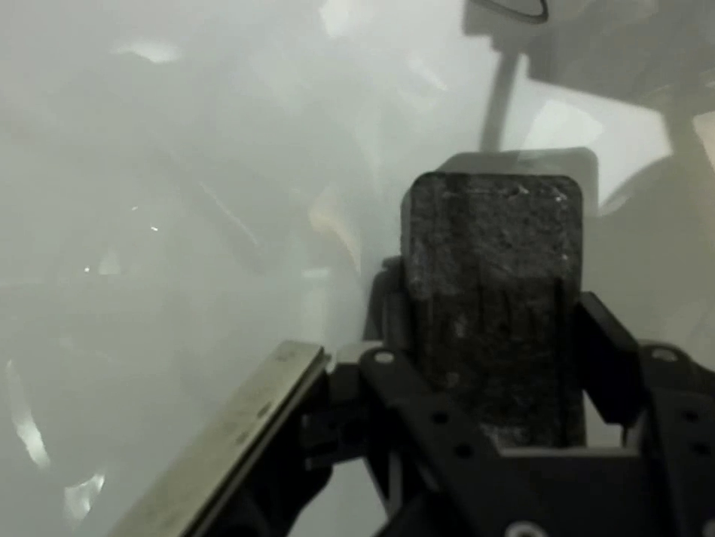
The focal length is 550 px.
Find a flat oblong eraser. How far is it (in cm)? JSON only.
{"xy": [495, 227], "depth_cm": 16.4}
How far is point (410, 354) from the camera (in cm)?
13.5
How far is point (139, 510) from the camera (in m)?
0.080
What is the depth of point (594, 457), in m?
0.095
